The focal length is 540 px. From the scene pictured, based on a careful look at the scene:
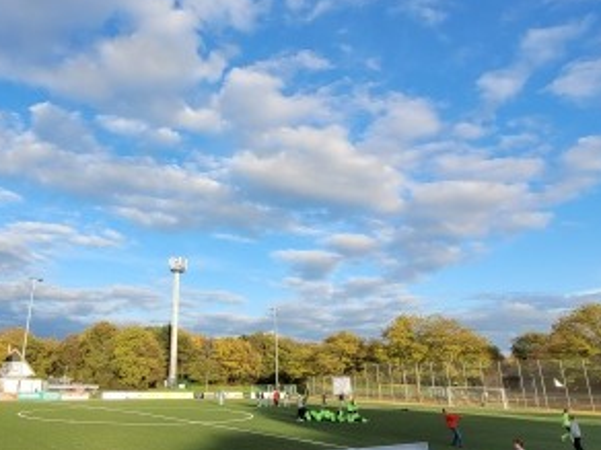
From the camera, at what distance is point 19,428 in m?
31.3

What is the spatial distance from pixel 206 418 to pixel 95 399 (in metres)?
30.9

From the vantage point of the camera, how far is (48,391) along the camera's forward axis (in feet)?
224

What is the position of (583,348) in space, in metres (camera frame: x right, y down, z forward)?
(40.28, 18.40, 88.44)

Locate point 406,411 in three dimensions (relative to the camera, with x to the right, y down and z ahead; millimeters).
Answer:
(9524, 18344, 55106)

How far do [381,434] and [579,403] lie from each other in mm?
39518

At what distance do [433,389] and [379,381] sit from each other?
29.7ft

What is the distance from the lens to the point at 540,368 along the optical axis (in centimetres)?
6650

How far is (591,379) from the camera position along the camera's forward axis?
62374 mm

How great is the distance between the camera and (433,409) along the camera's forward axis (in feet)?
204

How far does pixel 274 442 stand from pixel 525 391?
49.7 metres

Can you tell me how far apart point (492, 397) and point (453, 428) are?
153ft

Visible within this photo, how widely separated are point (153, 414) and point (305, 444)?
23745 millimetres

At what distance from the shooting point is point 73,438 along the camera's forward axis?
2750 centimetres

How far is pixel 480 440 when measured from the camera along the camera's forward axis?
1304 inches

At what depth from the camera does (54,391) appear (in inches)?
2718

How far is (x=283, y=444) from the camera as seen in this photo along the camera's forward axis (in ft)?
89.6

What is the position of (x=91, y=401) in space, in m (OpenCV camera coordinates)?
(-25.88, 21.74, 62.00)
